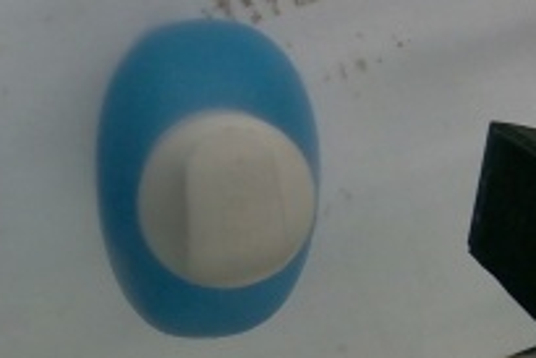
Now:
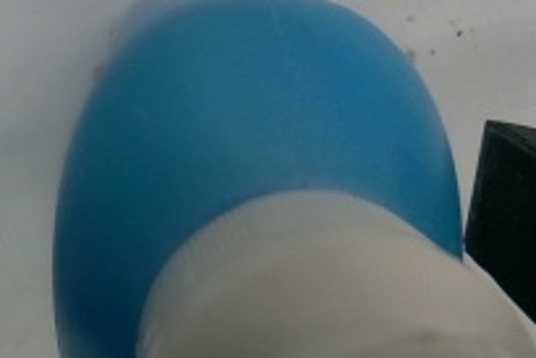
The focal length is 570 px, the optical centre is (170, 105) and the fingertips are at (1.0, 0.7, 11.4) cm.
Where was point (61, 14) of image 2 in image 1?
[84, 46]
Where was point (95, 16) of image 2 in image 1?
[110, 47]
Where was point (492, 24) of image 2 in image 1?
[426, 36]
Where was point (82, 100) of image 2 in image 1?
[98, 112]
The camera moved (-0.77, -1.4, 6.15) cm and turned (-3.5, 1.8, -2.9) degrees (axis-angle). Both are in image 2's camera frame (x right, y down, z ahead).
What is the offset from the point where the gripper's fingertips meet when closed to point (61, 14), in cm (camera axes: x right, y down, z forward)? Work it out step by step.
In image 1: (84, 46)
Lens distortion: small
Corrected for the turn = (84, 46) rotated by (3.5, -1.8, 2.9) degrees = (69, 5)
Parallax in y = 5 - 14 = -9 px, too small to triangulate
Estimated depth ≈ 22.1 cm
Right of the camera = (x - centre x) * depth / focal length = (61 - 170) * 22.1 / 570 = -4.2 cm
Down from the camera = (y - centre y) * depth / focal length = (14 - 105) * 22.1 / 570 = -3.5 cm
From the fingertips = (right, down, depth) - fingertips = (-4.2, -3.5, 22.1) - (1.0, 0.7, 11.4) = (-5.2, -4.2, 10.7) cm
Between the fingers? no
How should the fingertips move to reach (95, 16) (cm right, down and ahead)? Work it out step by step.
In image 1: (110, 47)
Lens distortion: small
Corrected for the turn = (110, 47) rotated by (3.5, -1.8, 2.9) degrees = (95, 8)
Parallax in y = 8 - 16 = -8 px, too small to triangulate
Estimated depth ≈ 22.2 cm
Right of the camera = (x - centre x) * depth / focal length = (95 - 170) * 22.2 / 570 = -2.9 cm
Down from the camera = (y - centre y) * depth / focal length = (16 - 105) * 22.2 / 570 = -3.5 cm
From the fingertips = (right, down, depth) - fingertips = (-2.9, -3.5, 22.2) - (1.0, 0.7, 11.4) = (-3.9, -4.2, 10.8) cm
Between the fingers? no
